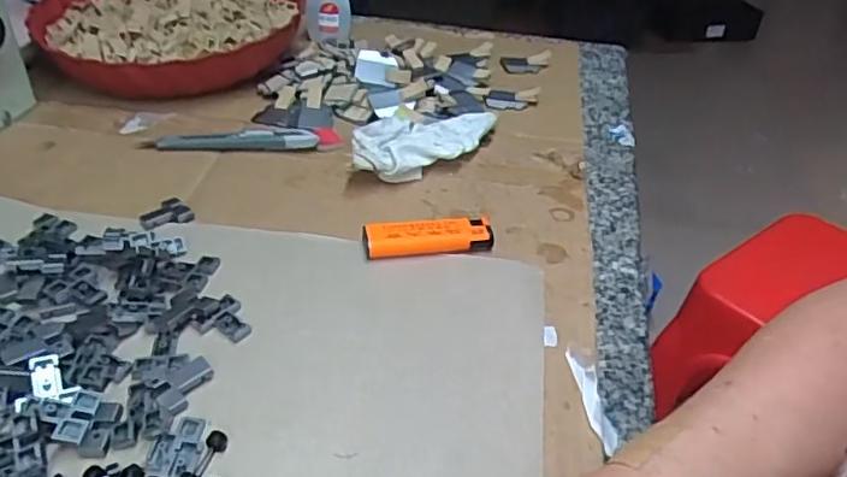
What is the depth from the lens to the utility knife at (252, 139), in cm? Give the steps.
Edges: (143, 142), (341, 142)
Physical size parallel to the image plane ≈ 15.2 cm
Apparent size = 341 − 143 = 198 px
Focal length ≈ 680 px
Depth = focal length × physical size ÷ apparent size = 680 × 15.2 ÷ 198 = 52.2 cm
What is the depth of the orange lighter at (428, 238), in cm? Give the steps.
Edges: (363, 242), (493, 232)
Physical size parallel to the image plane ≈ 8.2 cm
Apparent size = √((493 − 363)² + (242 − 232)²) = 130 px
Depth = focal length × physical size ÷ apparent size = 680 × 8.2 ÷ 130 = 42.9 cm
